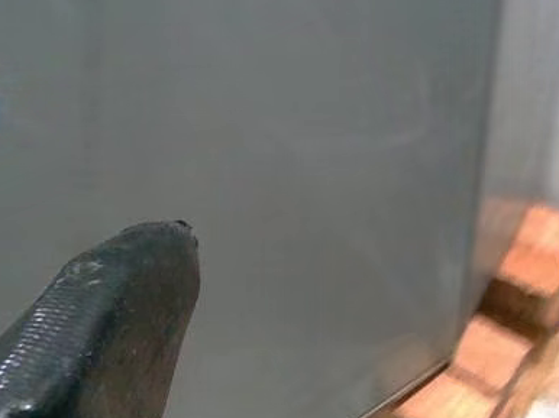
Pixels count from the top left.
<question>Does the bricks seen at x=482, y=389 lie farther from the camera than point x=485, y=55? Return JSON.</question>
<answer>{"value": true}</answer>
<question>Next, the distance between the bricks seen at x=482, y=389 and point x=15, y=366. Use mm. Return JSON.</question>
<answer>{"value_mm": 728}</answer>
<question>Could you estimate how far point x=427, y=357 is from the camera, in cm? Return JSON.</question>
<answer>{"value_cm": 71.5}</answer>
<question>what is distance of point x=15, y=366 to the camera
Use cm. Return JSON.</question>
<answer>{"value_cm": 6.3}</answer>
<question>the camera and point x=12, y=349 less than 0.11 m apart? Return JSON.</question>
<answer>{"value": true}</answer>
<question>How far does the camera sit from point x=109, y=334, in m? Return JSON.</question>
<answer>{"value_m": 0.069}</answer>
